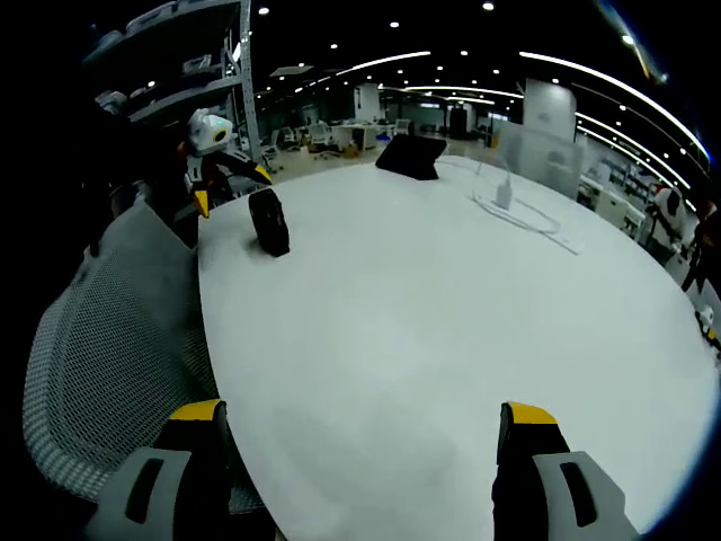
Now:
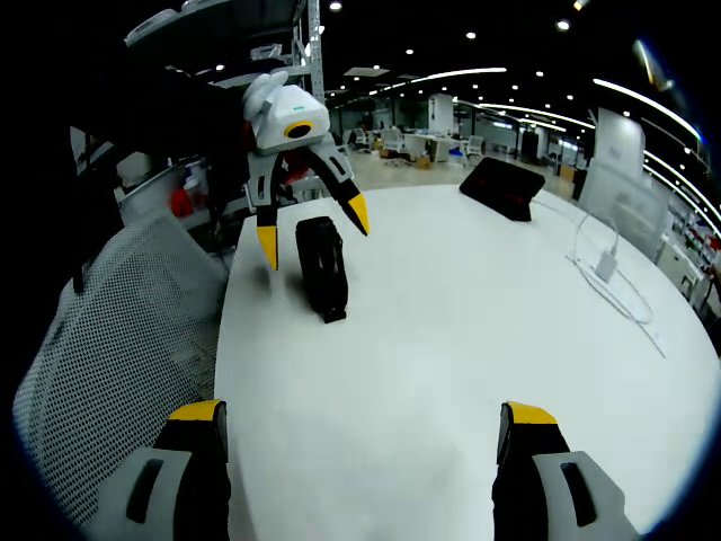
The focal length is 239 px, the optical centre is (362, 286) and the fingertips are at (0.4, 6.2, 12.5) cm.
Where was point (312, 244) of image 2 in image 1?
[261, 205]
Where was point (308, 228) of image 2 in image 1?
[257, 196]
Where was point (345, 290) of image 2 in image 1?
[287, 233]
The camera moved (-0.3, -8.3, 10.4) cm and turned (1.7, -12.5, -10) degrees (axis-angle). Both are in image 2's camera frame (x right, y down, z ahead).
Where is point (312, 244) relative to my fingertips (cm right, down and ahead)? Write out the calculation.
Match in image 1: (261, 205)
Lens distortion: too large to triangulate
Depth by eye ≈ 24.2 cm
Right of the camera ≈ -5.2 cm
Down from the camera ≈ -4.4 cm
Offset = (right, down, depth) - fingertips = (-5.2, -4.4, 24.2) - (0.4, 6.2, 12.5) = (-5.6, -10.6, 11.7) cm
Is that point where the fingertips would close? no
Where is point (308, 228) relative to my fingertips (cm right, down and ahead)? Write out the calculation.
Match in image 1: (257, 196)
Lens distortion: too large to triangulate
Depth by eye ≈ 24.9 cm
Right of the camera ≈ -5.9 cm
Down from the camera ≈ -6.3 cm
Offset = (right, down, depth) - fingertips = (-5.9, -6.3, 24.9) - (0.4, 6.2, 12.5) = (-6.3, -12.5, 12.4) cm
Is that point where the fingertips would close? no
